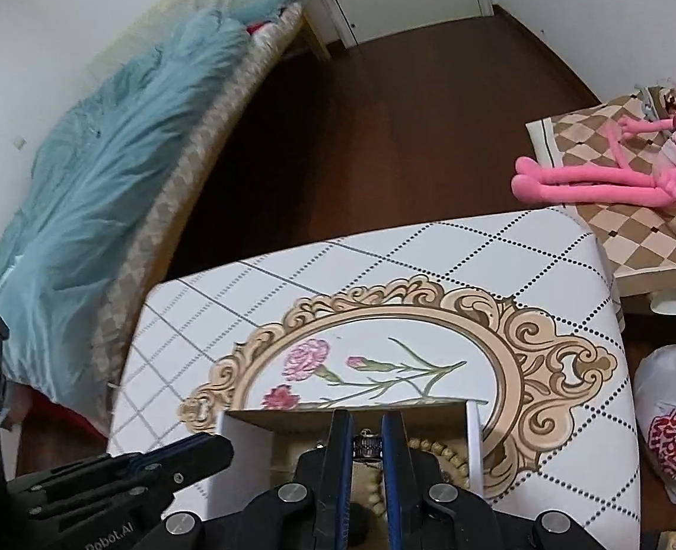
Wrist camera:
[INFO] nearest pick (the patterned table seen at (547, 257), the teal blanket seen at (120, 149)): patterned table
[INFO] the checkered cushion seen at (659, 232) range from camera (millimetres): 436
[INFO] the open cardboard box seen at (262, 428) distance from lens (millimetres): 277
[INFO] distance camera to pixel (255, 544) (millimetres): 53
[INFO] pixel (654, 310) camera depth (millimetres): 415
